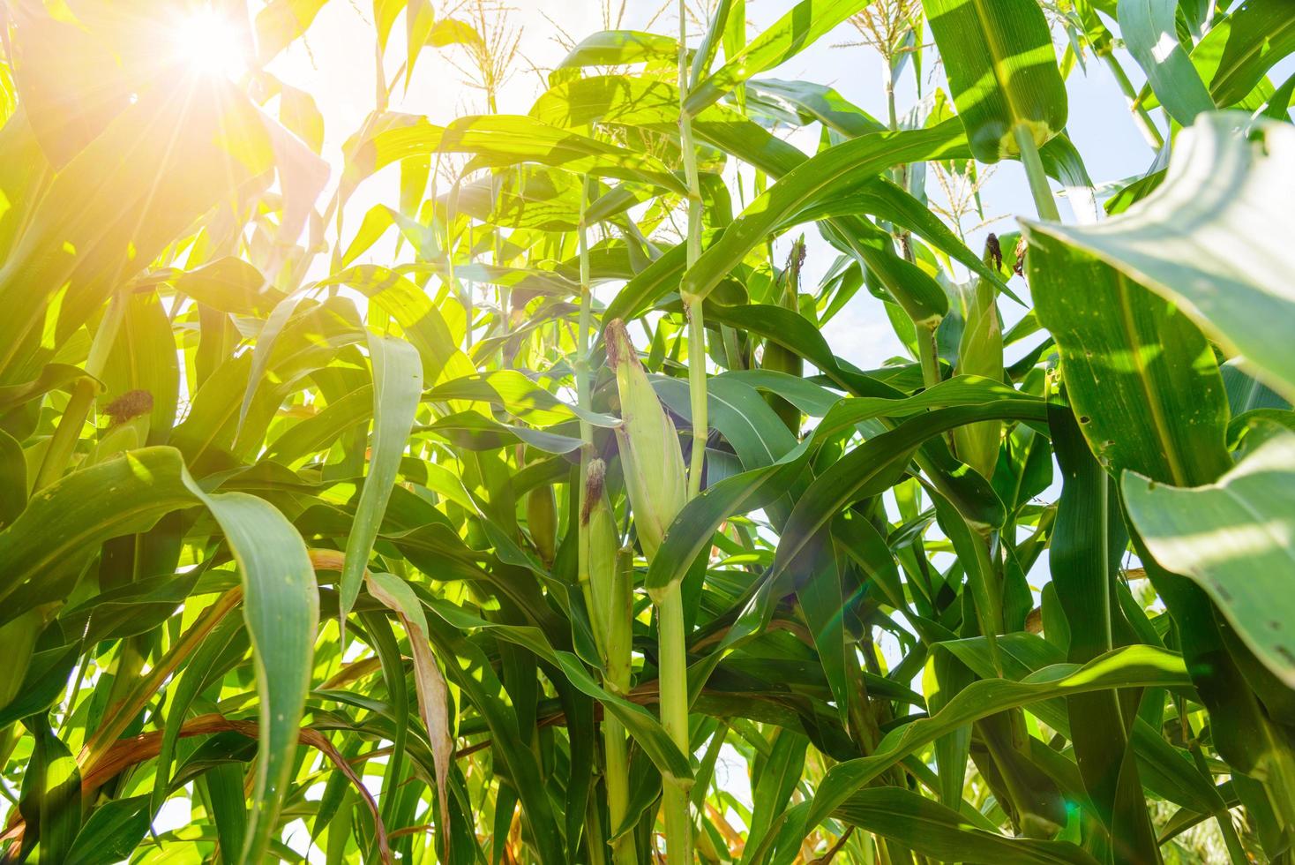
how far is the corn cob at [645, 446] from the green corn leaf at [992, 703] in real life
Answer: About 17 inches
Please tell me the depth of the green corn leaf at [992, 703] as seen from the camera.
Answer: About 36 inches
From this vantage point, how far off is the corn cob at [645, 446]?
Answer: About 42 inches
